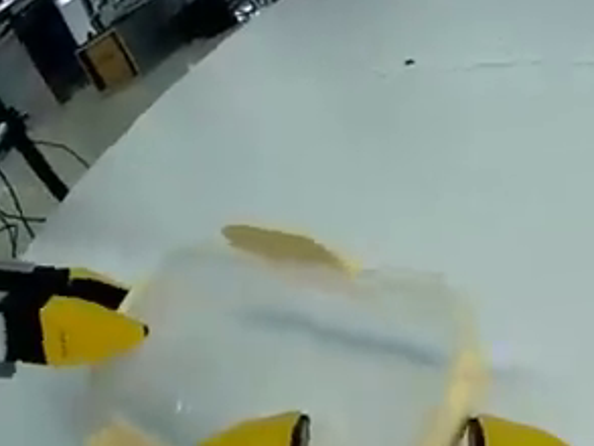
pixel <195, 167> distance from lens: 46 centimetres
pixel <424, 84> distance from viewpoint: 39 centimetres
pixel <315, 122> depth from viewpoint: 42 centimetres
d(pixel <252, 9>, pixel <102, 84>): 190 centimetres
